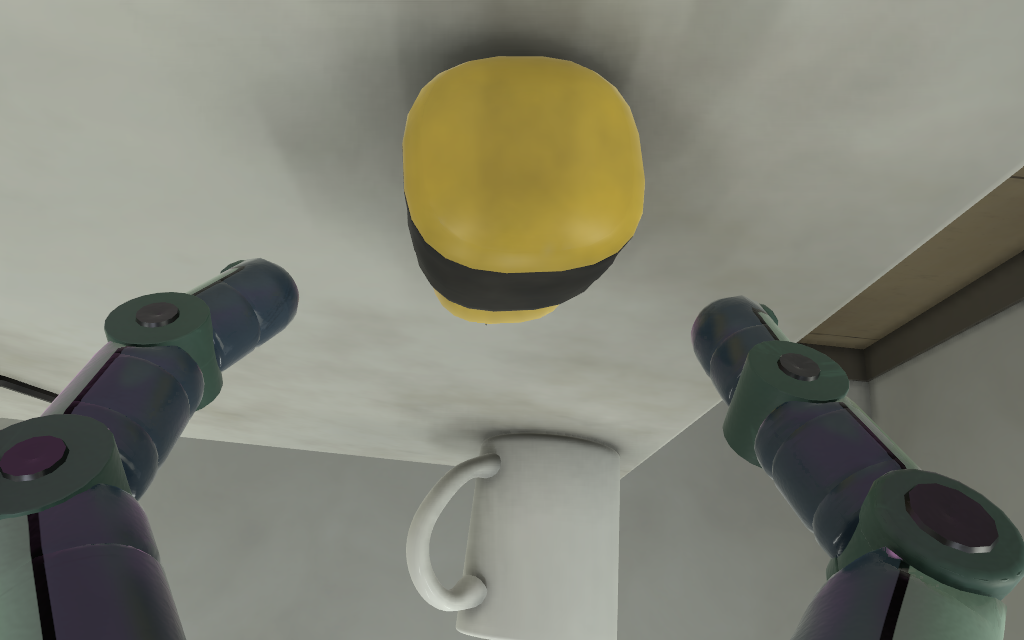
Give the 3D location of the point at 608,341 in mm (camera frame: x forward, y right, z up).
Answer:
(205, 30, -7)

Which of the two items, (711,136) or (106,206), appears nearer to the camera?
(711,136)

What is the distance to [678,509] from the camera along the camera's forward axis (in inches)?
71.83

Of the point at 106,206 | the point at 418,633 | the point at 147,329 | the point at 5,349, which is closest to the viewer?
the point at 147,329

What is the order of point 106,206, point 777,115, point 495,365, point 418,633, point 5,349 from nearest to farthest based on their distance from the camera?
point 777,115, point 106,206, point 495,365, point 5,349, point 418,633

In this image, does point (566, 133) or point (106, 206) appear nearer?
point (566, 133)

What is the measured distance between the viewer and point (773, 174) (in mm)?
119

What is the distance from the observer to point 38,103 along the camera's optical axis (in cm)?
12.1

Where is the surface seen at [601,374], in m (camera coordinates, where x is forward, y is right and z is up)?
(0.237, 0.032, -0.019)

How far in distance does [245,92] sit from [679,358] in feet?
0.492

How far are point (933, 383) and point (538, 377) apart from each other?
1.777 meters

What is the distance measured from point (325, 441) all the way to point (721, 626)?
5.323ft

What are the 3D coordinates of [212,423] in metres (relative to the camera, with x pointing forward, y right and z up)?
(0.402, -0.181, -0.062)

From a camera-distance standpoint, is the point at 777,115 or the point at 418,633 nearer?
the point at 777,115

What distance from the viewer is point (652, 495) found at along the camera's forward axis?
183.6 cm

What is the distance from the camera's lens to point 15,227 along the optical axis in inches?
6.74

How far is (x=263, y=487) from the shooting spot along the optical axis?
1808mm

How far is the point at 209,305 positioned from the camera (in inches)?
3.07

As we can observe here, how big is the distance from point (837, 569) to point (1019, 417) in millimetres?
1678

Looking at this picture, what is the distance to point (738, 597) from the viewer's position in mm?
1747

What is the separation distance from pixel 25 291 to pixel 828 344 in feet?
6.892

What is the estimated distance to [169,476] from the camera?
181.0cm

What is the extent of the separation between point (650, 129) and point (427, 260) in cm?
4.4
